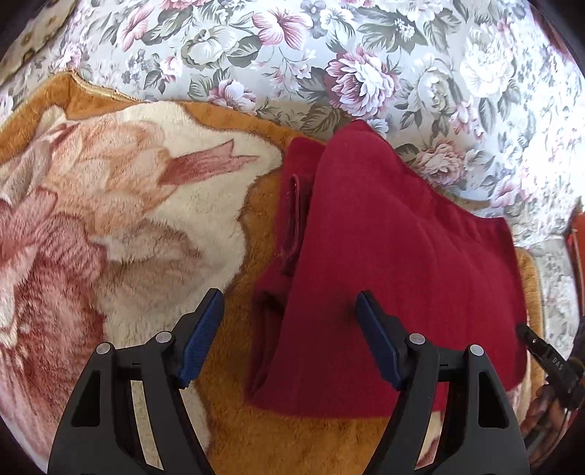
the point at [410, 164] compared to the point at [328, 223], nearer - the point at [328, 223]
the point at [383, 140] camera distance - 0.200 m
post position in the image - not in view
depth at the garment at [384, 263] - 0.144 m
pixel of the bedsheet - [329, 55]
